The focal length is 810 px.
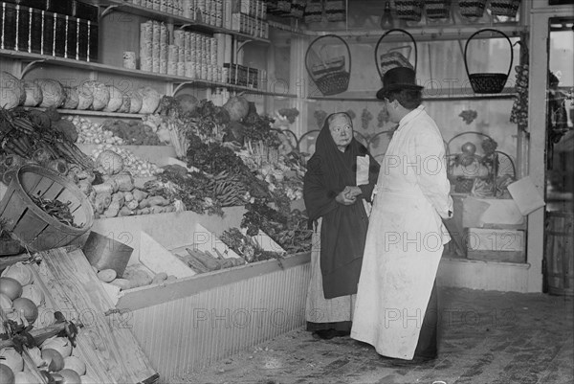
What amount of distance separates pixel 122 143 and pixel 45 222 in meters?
2.40

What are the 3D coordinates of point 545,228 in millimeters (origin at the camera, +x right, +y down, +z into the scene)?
(2867, 403, 8930)

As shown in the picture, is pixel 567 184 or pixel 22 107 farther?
pixel 567 184

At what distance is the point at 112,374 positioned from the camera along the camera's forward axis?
14.1 feet

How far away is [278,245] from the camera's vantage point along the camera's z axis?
6.78 metres

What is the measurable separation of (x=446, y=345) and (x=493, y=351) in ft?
1.23

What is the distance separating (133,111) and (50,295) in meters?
3.01

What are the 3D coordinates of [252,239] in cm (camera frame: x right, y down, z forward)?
(-29, 39, 666)

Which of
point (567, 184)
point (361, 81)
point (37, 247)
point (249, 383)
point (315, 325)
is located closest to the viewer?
point (37, 247)

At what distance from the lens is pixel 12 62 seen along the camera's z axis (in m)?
6.11

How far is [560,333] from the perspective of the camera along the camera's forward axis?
695 centimetres

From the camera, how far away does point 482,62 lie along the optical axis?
33.3ft

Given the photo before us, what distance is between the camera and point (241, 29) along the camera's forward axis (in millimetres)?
8508

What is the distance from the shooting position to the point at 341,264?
6.29 m

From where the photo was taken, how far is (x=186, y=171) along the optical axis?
270 inches

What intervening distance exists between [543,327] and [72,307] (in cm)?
447

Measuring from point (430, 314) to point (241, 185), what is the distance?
2.22 meters

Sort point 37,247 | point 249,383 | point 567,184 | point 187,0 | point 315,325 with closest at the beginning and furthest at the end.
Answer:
point 37,247, point 249,383, point 315,325, point 187,0, point 567,184

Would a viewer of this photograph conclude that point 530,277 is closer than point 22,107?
No

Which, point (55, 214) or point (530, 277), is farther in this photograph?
point (530, 277)

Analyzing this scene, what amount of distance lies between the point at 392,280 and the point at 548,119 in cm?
426

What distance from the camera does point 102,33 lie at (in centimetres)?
723

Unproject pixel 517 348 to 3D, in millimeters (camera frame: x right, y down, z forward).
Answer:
(1823, 1236, 6387)
